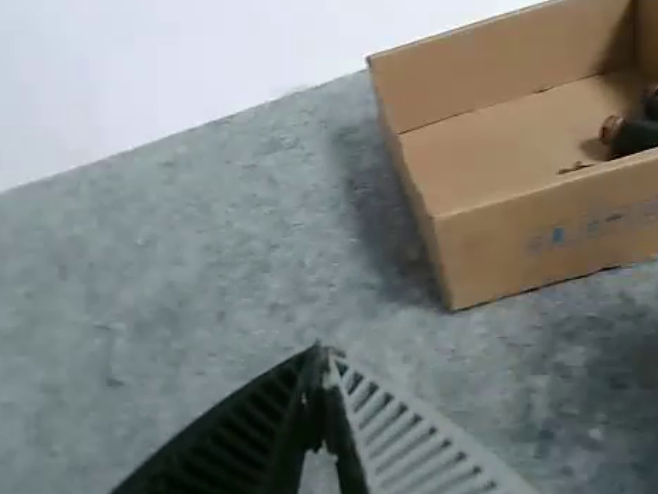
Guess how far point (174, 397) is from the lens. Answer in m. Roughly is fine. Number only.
0.27

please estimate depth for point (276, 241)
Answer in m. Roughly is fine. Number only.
0.33

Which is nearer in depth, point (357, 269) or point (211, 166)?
point (357, 269)

